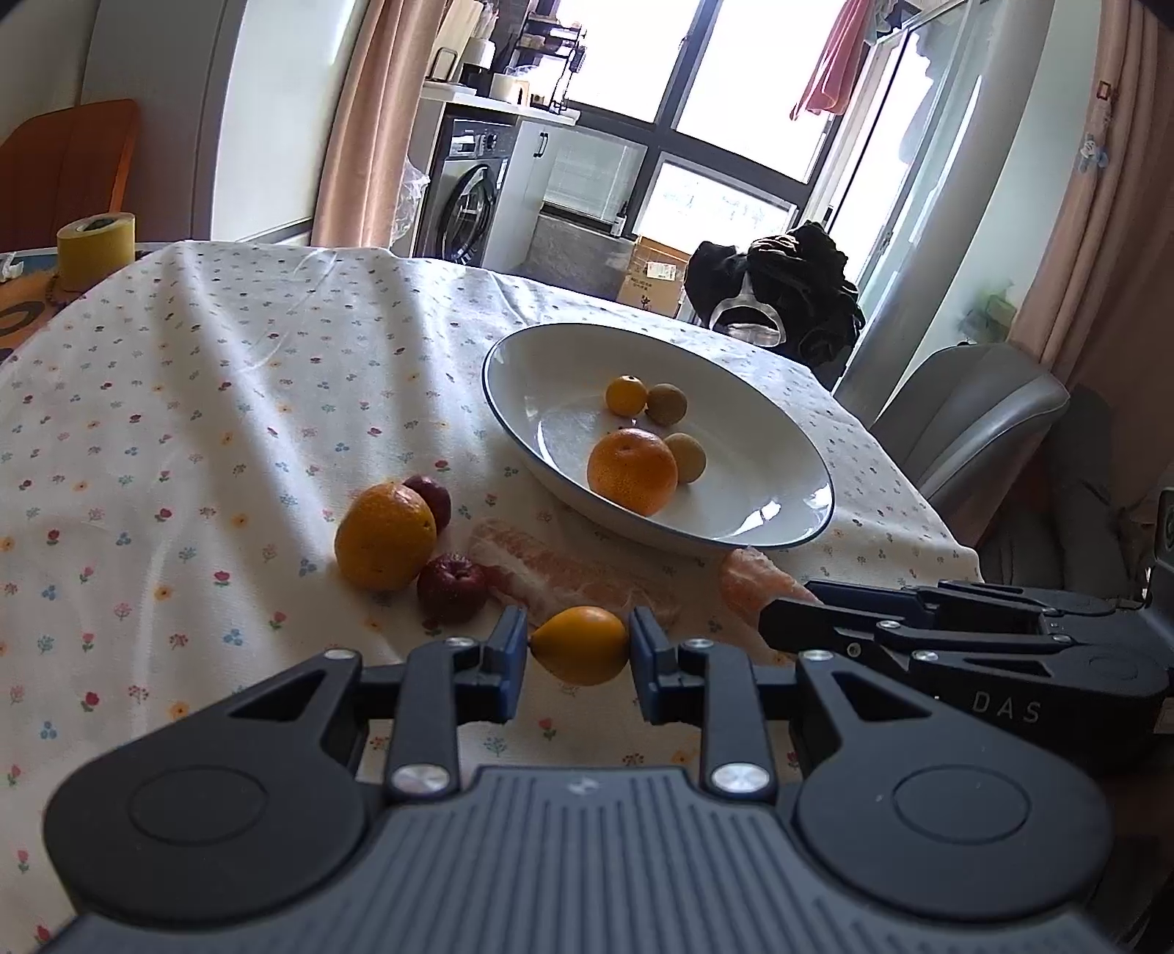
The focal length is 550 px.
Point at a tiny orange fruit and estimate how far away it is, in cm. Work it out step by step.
Location: (629, 465)
Edges: (594, 448), (675, 489)
Span in pixels = sqrt((675 - 594)^2 + (489 - 448)^2) = 91 px
Actual span: about 4.2 cm
Distance from the camera = focal length * actual span / span in pixels = 550 * 4.2 / 91 = 25.4 cm
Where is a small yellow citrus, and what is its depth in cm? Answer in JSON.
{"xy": [580, 643], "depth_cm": 12.9}
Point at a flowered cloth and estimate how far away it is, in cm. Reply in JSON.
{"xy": [193, 425], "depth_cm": 22.1}
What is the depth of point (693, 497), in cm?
29.9
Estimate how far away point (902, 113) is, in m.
1.46
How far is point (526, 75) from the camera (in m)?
2.09
